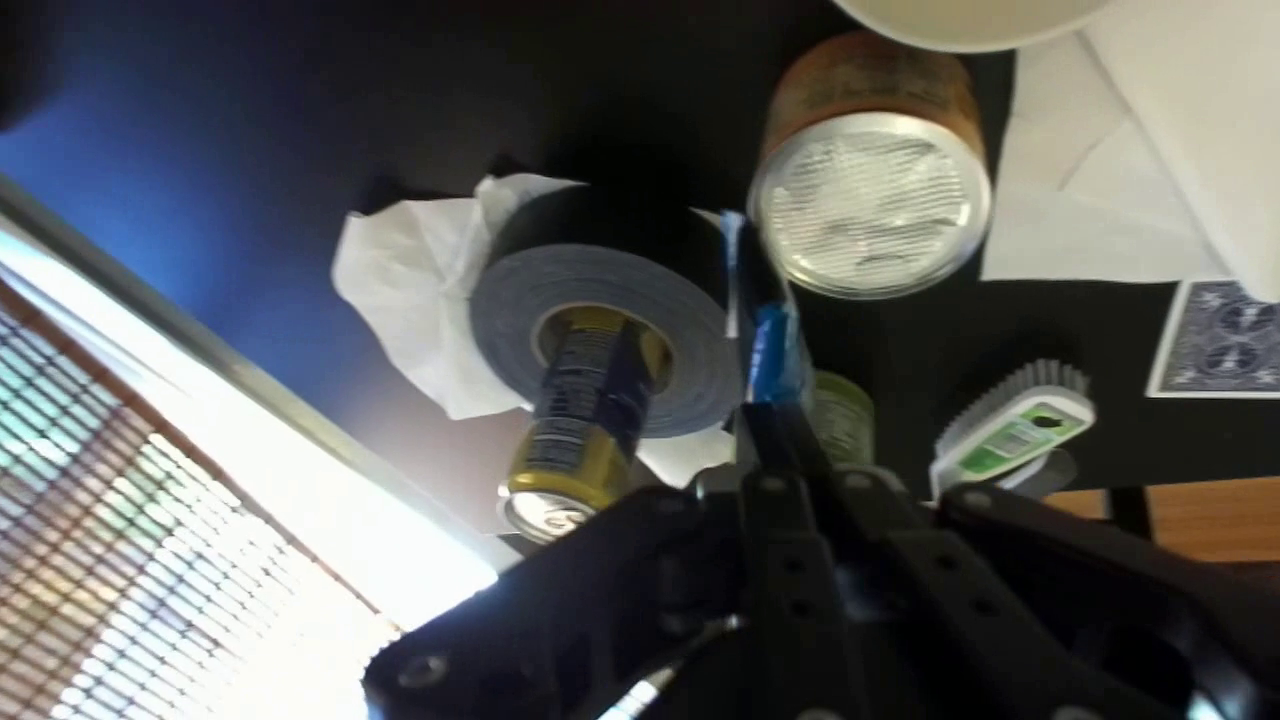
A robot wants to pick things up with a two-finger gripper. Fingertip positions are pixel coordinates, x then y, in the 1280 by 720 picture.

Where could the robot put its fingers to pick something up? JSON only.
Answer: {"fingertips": [[934, 417], [1097, 409]]}

